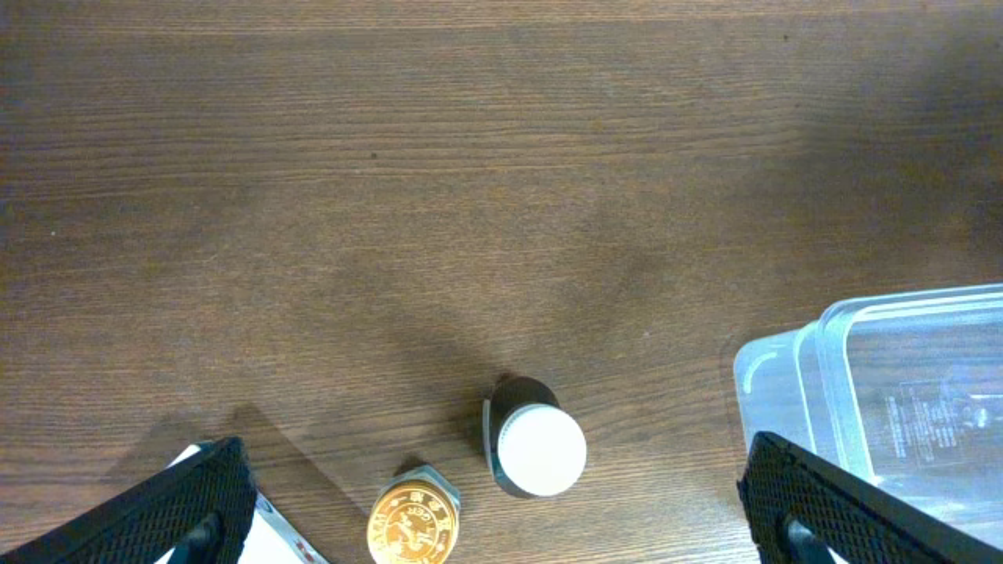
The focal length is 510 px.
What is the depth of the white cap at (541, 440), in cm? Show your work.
True size ≈ 3.2 cm
Edge pixels: (541, 404), (541, 495)
Size in the image = 495 − 404 = 91 px
Depth = focal length × true size / size in the image = 510 × 3.2 / 91 = 17.9 cm
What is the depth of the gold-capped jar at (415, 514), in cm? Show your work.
True size ≈ 3.8 cm
Edge pixels: (370, 514), (458, 514)
Size in the image = 458 − 370 = 88 px
Depth = focal length × true size / size in the image = 510 × 3.8 / 88 = 22.0 cm
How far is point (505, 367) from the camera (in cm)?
29.1
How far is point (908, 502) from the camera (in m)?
0.290
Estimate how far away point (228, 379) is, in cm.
27.8
